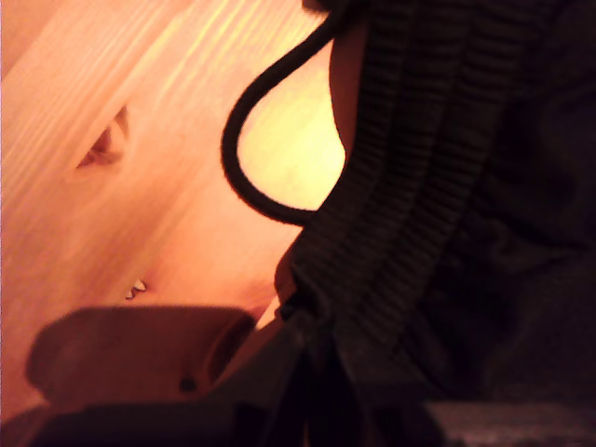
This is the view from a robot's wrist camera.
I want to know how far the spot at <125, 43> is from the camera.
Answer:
about 0.169 m
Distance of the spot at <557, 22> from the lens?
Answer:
about 0.163 m
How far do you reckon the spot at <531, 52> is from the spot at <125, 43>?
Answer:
about 0.159 m
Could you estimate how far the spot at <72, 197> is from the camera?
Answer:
about 0.165 m
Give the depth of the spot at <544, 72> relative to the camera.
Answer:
about 0.165 m
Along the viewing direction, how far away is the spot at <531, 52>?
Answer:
about 0.163 m
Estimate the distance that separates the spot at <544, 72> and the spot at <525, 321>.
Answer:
about 0.098 m
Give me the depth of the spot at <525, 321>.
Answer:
about 0.164 m
